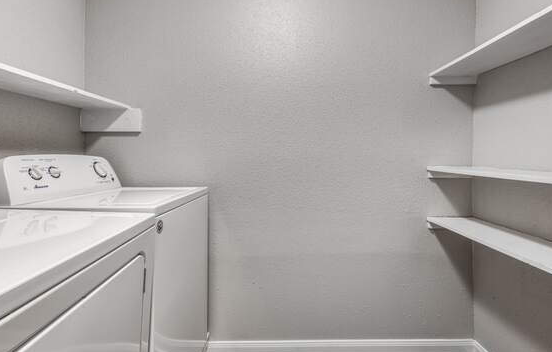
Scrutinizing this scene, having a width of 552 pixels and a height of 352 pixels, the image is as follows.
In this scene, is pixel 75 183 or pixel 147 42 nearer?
pixel 75 183

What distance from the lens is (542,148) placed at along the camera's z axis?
1.21 metres

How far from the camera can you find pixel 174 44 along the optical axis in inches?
65.7

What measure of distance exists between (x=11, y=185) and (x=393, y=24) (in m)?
1.84

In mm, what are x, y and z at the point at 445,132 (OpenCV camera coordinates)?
(918, -237, 1653)

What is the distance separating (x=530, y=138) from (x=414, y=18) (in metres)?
0.85

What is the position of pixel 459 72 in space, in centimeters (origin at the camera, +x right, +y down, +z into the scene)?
(94, -53, 155)

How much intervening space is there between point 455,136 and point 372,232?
685 millimetres

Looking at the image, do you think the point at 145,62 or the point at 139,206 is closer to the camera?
the point at 139,206

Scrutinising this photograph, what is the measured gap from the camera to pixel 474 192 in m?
1.66

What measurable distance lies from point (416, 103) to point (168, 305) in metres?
1.51

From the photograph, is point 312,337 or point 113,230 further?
point 312,337

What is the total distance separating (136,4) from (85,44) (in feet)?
1.16

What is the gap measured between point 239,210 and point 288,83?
739 millimetres

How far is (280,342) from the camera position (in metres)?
1.69

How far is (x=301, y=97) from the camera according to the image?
5.46 feet

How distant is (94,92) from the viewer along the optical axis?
5.55ft

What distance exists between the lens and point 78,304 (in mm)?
577

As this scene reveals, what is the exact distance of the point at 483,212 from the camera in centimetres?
160

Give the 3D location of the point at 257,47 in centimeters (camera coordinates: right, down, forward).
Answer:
(-10, -70, 166)

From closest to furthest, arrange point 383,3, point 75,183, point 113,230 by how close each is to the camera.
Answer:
1. point 113,230
2. point 75,183
3. point 383,3

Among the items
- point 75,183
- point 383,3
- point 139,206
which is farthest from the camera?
point 383,3

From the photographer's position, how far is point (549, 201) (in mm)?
1202
